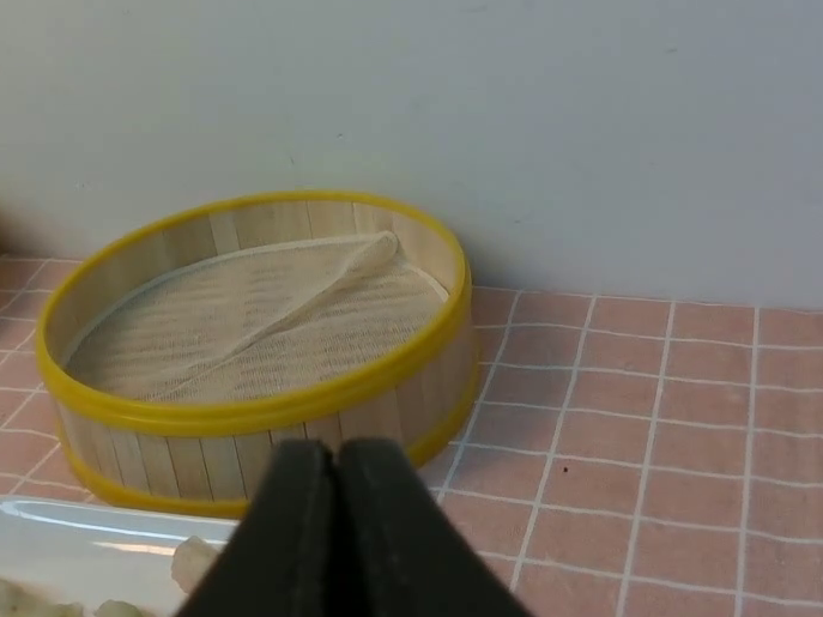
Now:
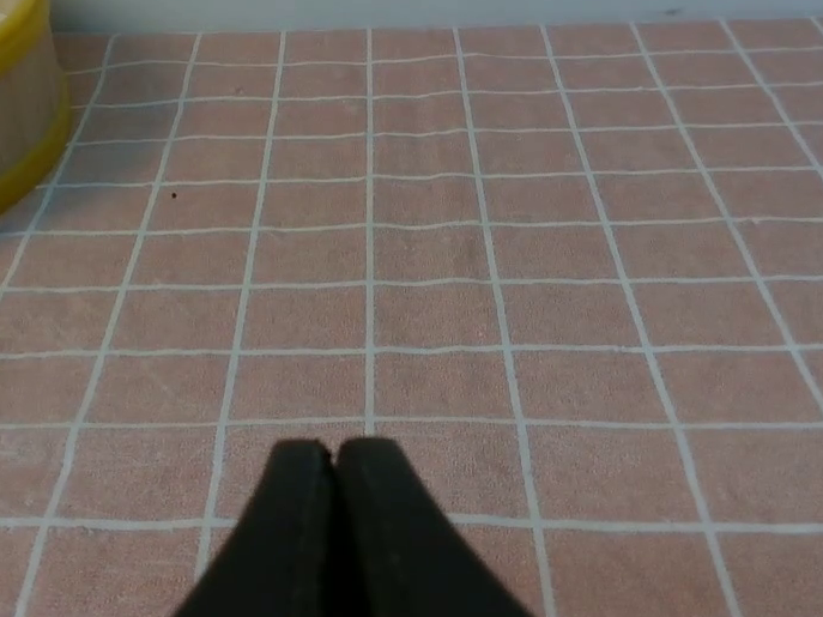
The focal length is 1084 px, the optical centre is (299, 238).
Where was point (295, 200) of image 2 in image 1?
[674, 492]
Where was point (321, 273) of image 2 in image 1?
[695, 574]
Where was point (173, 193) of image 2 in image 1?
[564, 467]
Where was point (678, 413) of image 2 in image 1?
out of view
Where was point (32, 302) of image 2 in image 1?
hidden
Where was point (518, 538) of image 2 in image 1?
out of view
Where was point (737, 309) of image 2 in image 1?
out of view
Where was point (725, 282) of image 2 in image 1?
out of view
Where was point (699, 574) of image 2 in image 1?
out of view
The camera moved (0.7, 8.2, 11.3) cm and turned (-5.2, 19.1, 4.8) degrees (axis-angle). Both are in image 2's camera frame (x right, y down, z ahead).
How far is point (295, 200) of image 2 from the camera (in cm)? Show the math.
Same point in image 1: (674, 492)
Lens distortion: small
Without the rotation = (674, 492) rotated by (5.2, -19.1, -4.8) degrees = (310, 363)
Parallax in y = 363 - 200 = 163 px
Pixels from centre = 363 - 238 = 125 px
Depth = (focal length * move down - pixels from centre * move ahead) / parallax = (1084 * 8.2 - 125 * 11.3) / 163 = (8888.8 - 1412.5) / 163 = 7476.3 / 163 = 45.9 cm
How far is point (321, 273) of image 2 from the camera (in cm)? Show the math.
Same point in image 1: (695, 574)
Lens distortion: small
Without the rotation = (695, 574) rotated by (5.2, -19.1, -4.8) degrees = (333, 434)
Parallax in y = 434 - 273 = 161 px
Pixels from centre = 434 - 238 = 196 px
Depth = (focal length * move down - pixels from centre * move ahead) / parallax = (1084 * 8.2 - 196 * 11.3) / 161 = (8888.8 - 2214.8) / 161 = 6674 / 161 = 41.5 cm
